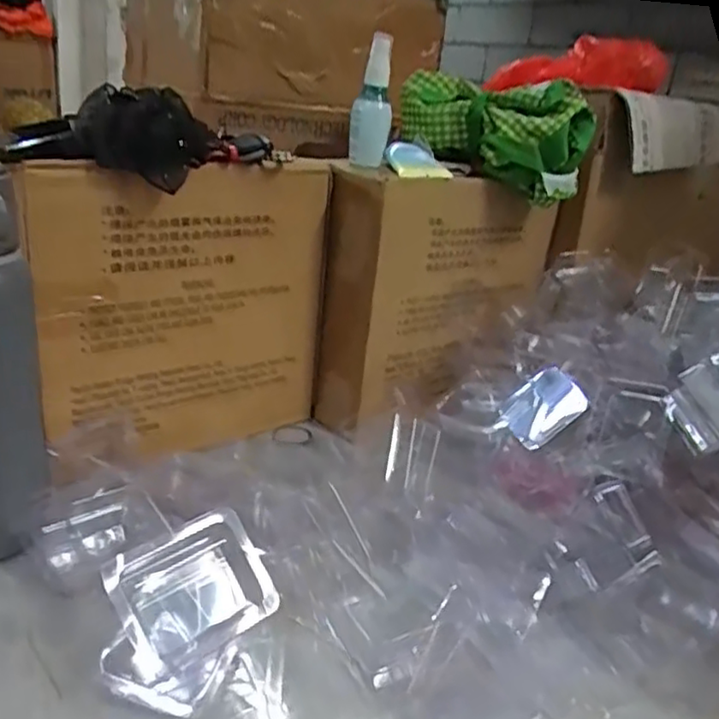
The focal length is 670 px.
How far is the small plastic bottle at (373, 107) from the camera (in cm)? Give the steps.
Edge pixels: (381, 31), (364, 168)
Physical size ≈ 13.1 cm
Size in pixels = √((381 − 364)² + (168 − 31)²) = 138 px
Distance from the camera = focal length × physical size / size in pixels = 670 × 13.1 / 138 = 63.6 cm
